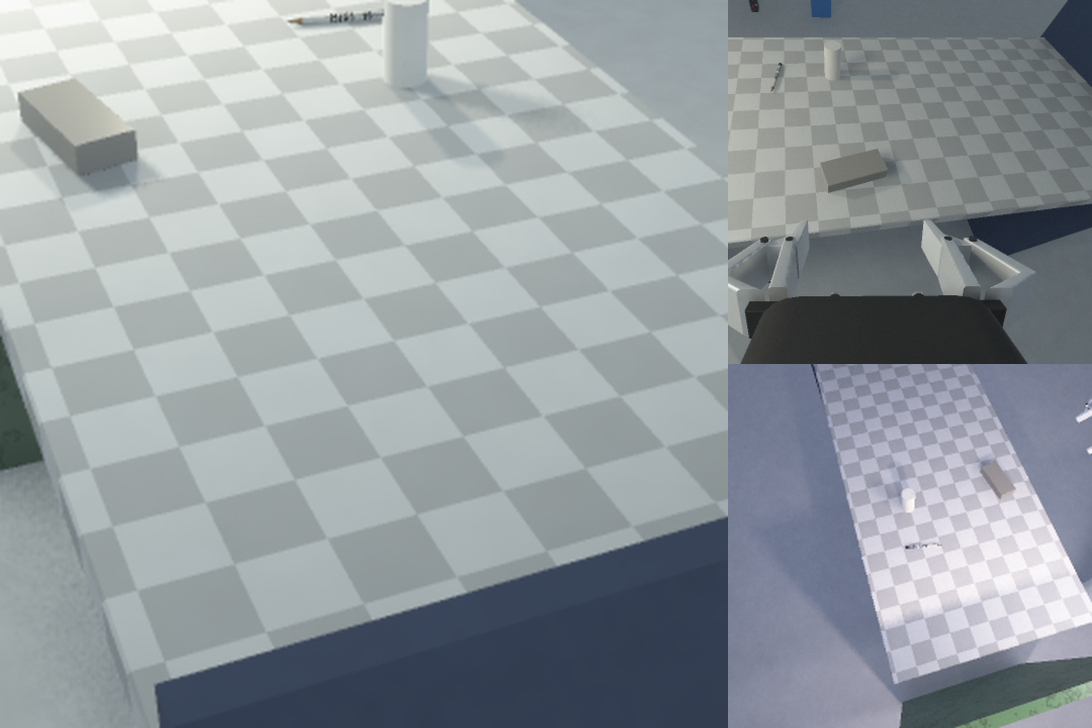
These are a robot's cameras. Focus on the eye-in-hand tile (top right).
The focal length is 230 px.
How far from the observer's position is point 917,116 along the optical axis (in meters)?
0.508

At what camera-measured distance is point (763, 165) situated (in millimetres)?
351

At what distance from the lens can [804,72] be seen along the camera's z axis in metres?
0.488

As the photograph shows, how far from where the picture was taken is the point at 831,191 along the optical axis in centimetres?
36.3

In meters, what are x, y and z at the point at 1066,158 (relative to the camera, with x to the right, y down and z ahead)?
(0.299, -0.047, 0.556)

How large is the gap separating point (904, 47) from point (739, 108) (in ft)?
1.452

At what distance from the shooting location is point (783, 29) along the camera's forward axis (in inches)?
65.45

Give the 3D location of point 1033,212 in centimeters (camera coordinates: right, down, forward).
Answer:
(40.0, 10.5, 91.5)

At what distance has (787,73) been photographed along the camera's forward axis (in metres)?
0.473

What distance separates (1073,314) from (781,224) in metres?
1.312

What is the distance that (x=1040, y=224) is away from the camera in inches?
35.24

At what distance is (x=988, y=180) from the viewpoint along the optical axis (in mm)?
471

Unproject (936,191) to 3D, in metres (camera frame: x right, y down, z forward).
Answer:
(0.041, 0.017, 0.426)

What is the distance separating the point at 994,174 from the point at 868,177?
0.240m

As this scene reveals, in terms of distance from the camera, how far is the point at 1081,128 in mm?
622

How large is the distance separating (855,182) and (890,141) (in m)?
0.123
